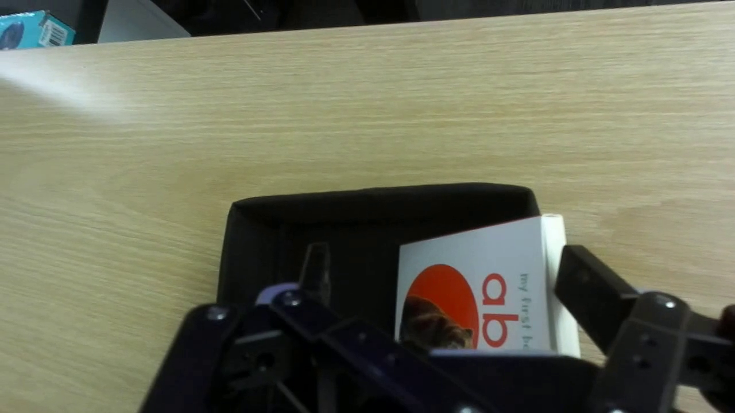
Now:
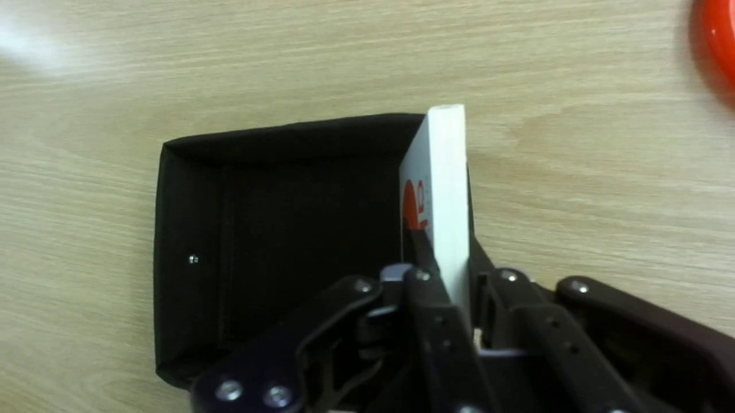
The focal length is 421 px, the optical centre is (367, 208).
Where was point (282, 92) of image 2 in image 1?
[356, 163]
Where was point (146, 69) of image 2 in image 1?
[214, 131]
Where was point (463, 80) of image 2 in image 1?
[551, 165]
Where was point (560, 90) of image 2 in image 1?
[658, 182]
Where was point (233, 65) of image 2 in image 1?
[306, 133]
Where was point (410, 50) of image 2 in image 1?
[493, 131]
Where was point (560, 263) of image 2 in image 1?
hidden
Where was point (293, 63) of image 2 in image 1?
[368, 136]
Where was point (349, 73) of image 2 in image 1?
[427, 149]
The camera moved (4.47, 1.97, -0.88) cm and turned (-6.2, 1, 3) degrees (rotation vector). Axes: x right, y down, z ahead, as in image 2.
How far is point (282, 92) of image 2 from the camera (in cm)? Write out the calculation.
Same point in image 1: (356, 163)
Lens distortion: small
Without the rotation = (356, 163) rotated by (6.2, -1, -3) degrees = (345, 117)
Parallax in x = 345 - 282 = 63 px
Pixels from centre = 345 - 367 = -22 px
Depth = (focal length × move right - pixels from centre × move ahead) / parallax = (421 × 4.47 - (-22) × (-0.88)) / 63 = (1881.87 - 19.36) / 63 = 1862.51 / 63 = 29.6 cm
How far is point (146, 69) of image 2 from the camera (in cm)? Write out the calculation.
Same point in image 1: (214, 131)
Lens distortion: small
Without the rotation = (214, 131) rotated by (6.2, -1, -3) degrees = (196, 91)
Parallax in x = 196 - 146 = 50 px
Pixels from centre = 196 - 367 = -171 px
Depth = (focal length × move right - pixels from centre × move ahead) / parallax = (421 × 4.47 - (-171) × (-0.88)) / 50 = (1881.87 - 150.48) / 50 = 1731.39 / 50 = 34.6 cm
